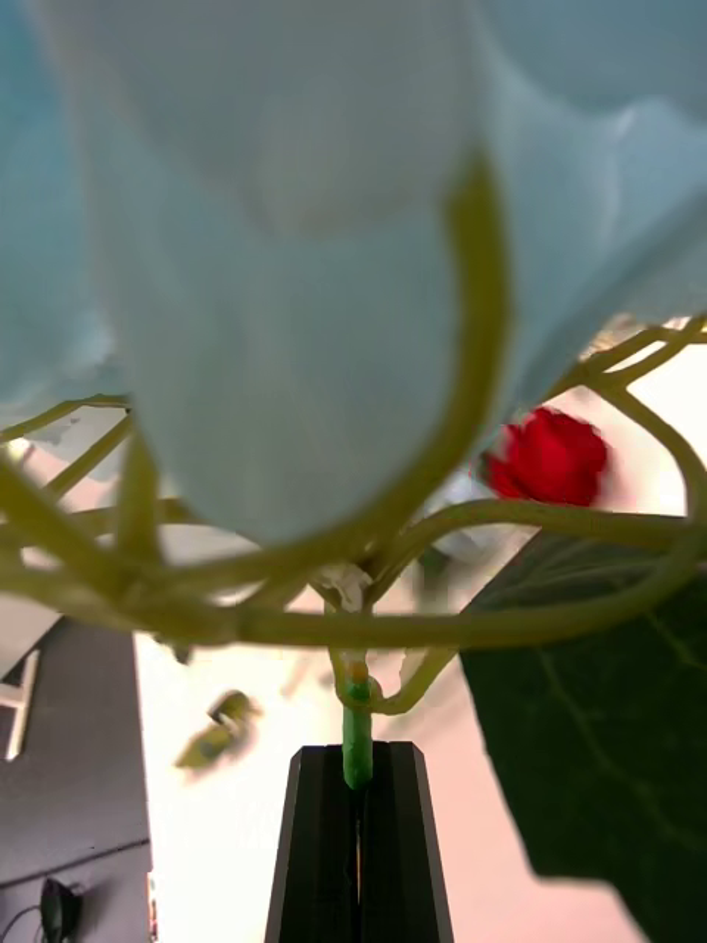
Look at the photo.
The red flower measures 2.7in across.
